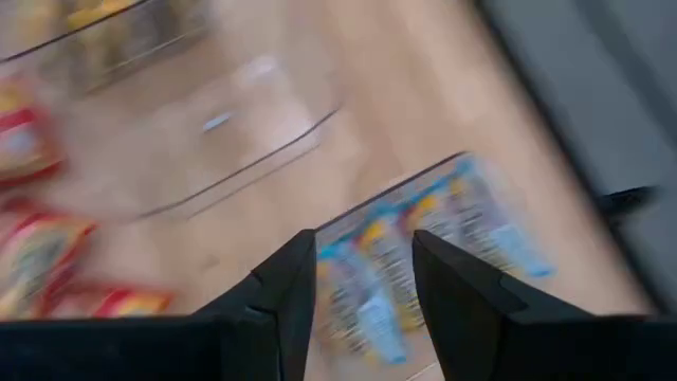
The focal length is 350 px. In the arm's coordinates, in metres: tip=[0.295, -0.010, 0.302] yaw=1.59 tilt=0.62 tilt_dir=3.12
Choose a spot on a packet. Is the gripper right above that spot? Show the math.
Packet: pixel (346, 279)
Spot straight below the gripper: (339, 274)
Offset right in the image ≈ 0.008 m
Offset up in the image ≈ -0.005 m
Image right, in the arm's axes = (cos(yaw), sin(yaw)) = (cos(1.59), sin(1.59)) = (-0.019, 1.000)
Image up, in the arm's axes = (-sin(yaw), cos(yaw)) = (-1.000, -0.019)
Move = offset right × image right + offset up × image up = 0.008 × (-0.019, 1.000) + (-0.005) × (-1.000, -0.019) = (0.005, 0.008) m
Target = tip + move = (0.295, -0.010) + (0.005, 0.008) = (0.300, -0.002) m
Length of the move = √(0.005² + 0.008²) = 0.009 m
Lined up (within 0.02 m)? 0.009 < 0.02, so yes
